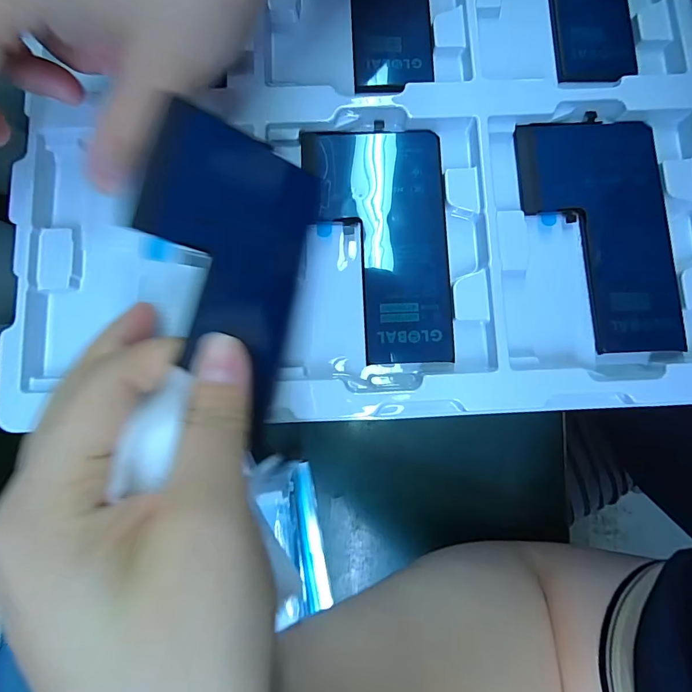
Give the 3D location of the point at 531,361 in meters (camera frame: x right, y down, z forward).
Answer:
(0.082, 0.006, 0.180)

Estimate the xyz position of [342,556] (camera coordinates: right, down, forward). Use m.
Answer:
(-0.001, 0.150, 0.326)

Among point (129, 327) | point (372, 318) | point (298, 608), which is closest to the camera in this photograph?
point (129, 327)

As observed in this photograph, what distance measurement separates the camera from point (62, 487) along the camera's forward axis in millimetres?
111

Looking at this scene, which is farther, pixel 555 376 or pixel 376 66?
pixel 376 66

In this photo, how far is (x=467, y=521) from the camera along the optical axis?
0.328 meters

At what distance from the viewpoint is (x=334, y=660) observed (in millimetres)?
161

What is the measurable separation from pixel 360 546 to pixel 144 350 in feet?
0.810

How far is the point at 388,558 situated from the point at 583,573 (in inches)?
5.21

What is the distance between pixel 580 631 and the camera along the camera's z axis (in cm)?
22.6

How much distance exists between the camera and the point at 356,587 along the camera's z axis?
32.3 cm

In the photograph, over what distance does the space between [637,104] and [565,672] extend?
0.282 m

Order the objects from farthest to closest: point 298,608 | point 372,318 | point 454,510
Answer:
1. point 454,510
2. point 298,608
3. point 372,318

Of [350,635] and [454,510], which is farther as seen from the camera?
[454,510]

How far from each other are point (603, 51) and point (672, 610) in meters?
0.261

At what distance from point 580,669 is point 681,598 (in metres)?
0.068

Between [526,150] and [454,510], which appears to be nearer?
[526,150]

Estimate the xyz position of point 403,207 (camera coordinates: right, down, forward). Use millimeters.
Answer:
(27, -65, 186)

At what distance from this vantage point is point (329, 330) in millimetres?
188

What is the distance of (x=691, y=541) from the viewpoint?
0.691 feet

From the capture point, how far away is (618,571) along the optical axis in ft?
0.764

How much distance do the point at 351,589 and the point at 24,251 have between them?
0.291 metres

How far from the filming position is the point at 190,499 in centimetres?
11.4
